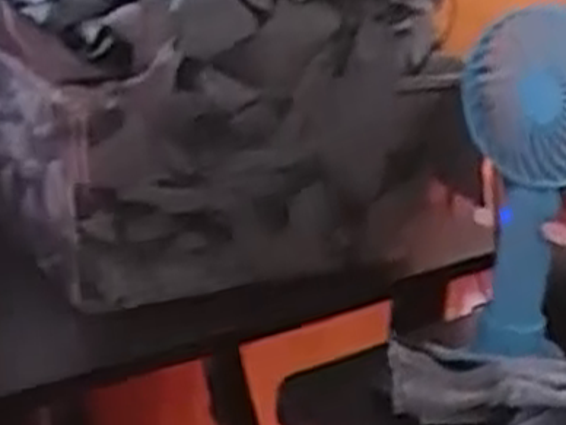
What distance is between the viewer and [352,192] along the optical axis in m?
0.755

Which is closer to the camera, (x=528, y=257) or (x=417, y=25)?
(x=528, y=257)

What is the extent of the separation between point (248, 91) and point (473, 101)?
0.137 meters

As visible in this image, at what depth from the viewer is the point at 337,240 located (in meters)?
0.781

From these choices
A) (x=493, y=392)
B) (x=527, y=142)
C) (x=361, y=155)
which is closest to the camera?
(x=493, y=392)

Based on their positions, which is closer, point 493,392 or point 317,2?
point 493,392

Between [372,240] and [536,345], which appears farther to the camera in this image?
[372,240]

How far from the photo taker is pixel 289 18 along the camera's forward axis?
676 mm

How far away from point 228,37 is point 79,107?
3.77 inches

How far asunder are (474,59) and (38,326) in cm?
37.6

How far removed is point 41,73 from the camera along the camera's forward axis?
0.694m

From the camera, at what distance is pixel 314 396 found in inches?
26.24

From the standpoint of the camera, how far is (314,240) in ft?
2.515

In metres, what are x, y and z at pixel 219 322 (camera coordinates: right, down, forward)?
(-0.043, 0.075, 0.786)

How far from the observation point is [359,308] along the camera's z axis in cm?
78.4

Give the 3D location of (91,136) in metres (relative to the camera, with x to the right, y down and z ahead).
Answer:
(-0.109, -0.043, 0.657)

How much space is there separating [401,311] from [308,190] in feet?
0.441

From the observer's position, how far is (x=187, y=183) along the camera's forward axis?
2.308 feet

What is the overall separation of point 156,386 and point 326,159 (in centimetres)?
61.4

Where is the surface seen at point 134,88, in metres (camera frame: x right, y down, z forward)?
(-0.083, -0.070, 0.643)

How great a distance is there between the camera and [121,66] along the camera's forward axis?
25.80 inches

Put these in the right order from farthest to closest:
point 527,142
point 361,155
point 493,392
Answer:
point 361,155 > point 527,142 > point 493,392

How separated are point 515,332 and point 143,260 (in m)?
0.233
